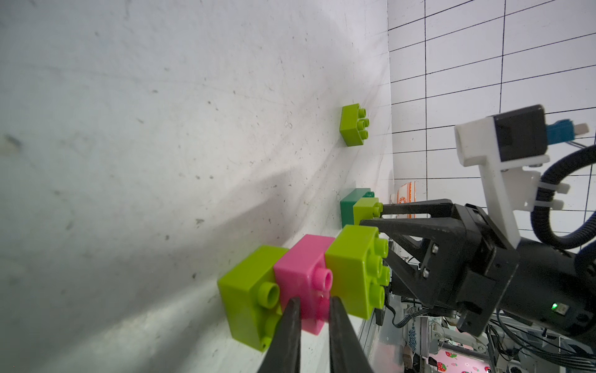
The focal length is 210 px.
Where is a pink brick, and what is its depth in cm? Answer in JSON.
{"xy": [304, 274], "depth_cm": 8.8}
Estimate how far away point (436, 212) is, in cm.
20.3
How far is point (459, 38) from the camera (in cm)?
53.3
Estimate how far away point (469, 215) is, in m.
0.17
